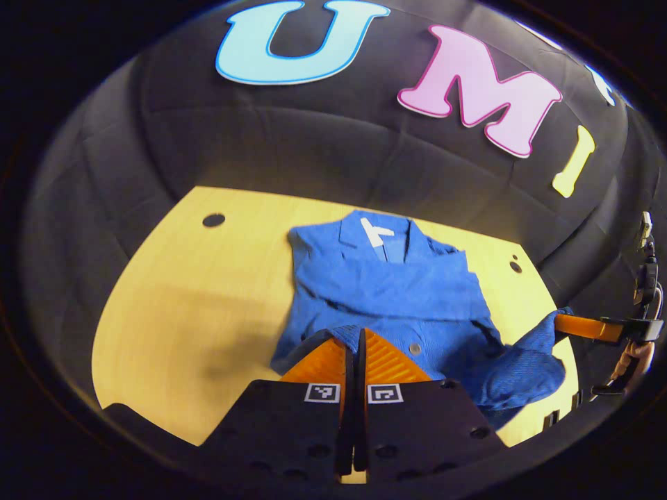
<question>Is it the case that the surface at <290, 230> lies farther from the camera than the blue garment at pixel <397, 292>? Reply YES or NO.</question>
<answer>YES</answer>
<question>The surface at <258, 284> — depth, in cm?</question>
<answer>about 32.9 cm</answer>
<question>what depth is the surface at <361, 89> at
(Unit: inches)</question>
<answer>about 12.6 in</answer>
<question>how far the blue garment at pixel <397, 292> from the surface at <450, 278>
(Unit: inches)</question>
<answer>about 5.3 in</answer>
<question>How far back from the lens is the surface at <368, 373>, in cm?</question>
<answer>about 8.6 cm</answer>
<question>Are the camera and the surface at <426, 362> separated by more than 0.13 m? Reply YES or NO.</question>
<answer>YES</answer>
